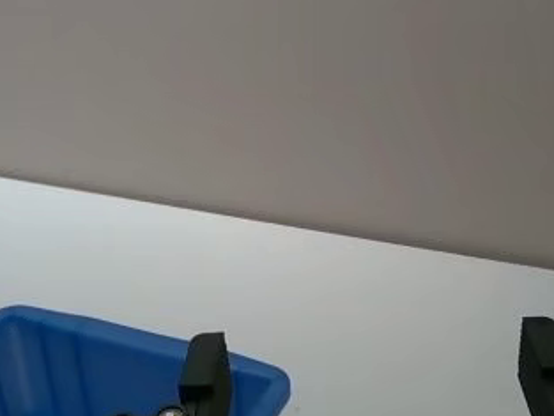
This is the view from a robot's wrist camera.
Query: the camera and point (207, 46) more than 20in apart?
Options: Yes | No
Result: Yes
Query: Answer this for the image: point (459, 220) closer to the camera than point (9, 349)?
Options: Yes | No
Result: No
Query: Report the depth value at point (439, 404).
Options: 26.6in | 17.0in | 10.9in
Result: 17.0in
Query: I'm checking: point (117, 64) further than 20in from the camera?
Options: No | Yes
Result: Yes
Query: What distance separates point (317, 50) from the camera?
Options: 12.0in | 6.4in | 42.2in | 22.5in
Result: 22.5in
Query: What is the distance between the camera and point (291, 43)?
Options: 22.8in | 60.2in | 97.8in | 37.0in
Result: 22.8in
